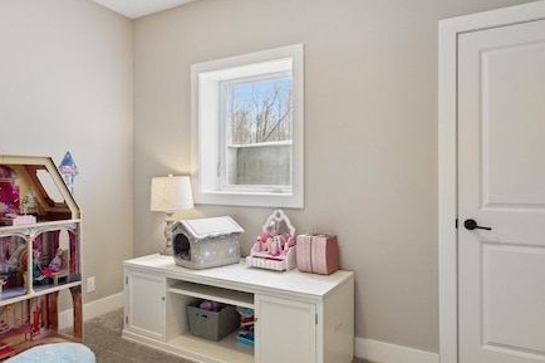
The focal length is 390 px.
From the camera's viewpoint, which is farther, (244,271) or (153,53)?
(153,53)

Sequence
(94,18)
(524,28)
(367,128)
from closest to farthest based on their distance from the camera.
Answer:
1. (524,28)
2. (367,128)
3. (94,18)

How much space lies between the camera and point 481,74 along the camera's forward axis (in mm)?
2230

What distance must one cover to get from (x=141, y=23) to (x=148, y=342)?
2699mm

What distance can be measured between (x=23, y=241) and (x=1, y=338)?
630 millimetres

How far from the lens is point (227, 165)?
3356mm

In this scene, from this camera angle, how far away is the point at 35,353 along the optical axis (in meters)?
2.06

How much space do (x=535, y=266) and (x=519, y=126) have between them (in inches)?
29.0

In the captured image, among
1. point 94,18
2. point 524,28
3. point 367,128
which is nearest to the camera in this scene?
point 524,28

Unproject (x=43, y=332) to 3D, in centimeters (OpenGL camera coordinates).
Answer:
(-164, -107, -274)

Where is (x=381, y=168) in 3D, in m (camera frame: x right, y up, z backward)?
(0.67, 0.08, -2.51)

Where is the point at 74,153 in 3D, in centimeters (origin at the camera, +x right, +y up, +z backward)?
(-158, 22, -303)

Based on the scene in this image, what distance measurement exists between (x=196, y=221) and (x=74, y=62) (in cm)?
163

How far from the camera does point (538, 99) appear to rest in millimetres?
2114

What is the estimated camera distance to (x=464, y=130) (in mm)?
2279

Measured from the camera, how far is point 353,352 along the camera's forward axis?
2.59 metres

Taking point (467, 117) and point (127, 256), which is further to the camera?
point (127, 256)

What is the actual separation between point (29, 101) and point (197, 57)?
1.31 meters

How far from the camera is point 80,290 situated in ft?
8.80

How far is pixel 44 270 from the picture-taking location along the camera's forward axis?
2666 mm

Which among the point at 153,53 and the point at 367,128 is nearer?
the point at 367,128

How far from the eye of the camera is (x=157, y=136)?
3.41 metres

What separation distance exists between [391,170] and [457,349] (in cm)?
108
